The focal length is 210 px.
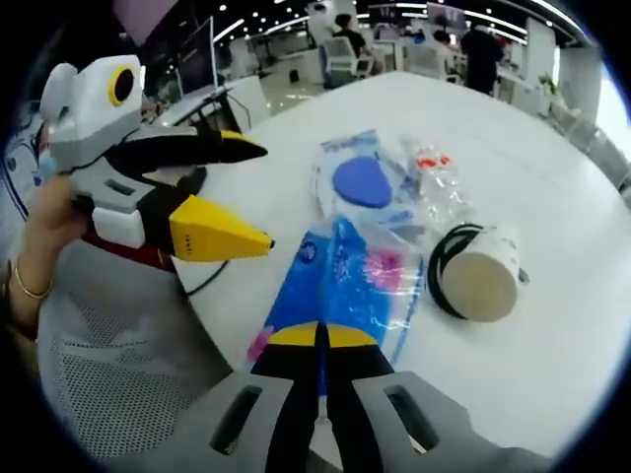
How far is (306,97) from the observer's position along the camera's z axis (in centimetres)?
309.2

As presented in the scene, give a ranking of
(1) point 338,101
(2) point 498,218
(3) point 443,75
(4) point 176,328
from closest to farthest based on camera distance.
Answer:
1. (4) point 176,328
2. (2) point 498,218
3. (1) point 338,101
4. (3) point 443,75

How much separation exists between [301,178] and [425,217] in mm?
192

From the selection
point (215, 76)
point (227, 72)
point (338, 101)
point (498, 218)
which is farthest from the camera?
point (227, 72)

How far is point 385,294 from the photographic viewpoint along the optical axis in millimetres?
131

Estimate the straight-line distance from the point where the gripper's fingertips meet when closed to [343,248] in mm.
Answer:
45

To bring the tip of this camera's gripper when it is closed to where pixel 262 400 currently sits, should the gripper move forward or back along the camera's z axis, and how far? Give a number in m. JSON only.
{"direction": "back", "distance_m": 0.081}

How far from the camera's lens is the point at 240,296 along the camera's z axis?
21.5 centimetres

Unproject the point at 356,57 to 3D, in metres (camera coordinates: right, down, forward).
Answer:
(0.444, -2.159, 1.895)

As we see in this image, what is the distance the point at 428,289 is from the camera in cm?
18.2

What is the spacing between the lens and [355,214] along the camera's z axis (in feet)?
0.799

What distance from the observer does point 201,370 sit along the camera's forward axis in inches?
6.25

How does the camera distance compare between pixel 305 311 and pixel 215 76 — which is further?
pixel 215 76

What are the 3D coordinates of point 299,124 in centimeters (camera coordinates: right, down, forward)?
(-5.2, -26.2, 46.2)

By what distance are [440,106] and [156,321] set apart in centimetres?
75.2

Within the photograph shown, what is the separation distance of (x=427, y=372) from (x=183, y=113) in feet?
2.259

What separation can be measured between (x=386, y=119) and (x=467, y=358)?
468mm

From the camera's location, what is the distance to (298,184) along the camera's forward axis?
313 mm

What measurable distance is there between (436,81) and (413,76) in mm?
118

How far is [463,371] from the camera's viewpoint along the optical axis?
0.124 metres

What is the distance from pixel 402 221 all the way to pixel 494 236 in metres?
0.101

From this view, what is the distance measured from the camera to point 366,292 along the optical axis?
0.419 feet

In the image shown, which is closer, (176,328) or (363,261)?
(363,261)

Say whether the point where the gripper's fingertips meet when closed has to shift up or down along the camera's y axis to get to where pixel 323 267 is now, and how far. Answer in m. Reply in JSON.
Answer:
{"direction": "up", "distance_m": 0.033}

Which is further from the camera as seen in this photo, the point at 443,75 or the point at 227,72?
the point at 227,72

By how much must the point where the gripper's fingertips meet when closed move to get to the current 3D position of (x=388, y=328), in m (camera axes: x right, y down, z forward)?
(0.034, 0.009, -0.004)

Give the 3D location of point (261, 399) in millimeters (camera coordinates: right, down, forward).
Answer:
(-18, 52, 47)
